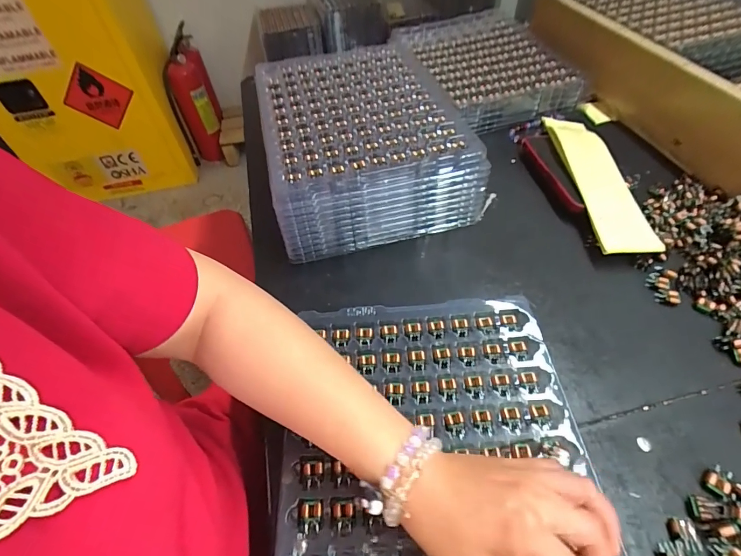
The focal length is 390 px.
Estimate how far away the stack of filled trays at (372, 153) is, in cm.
55.7
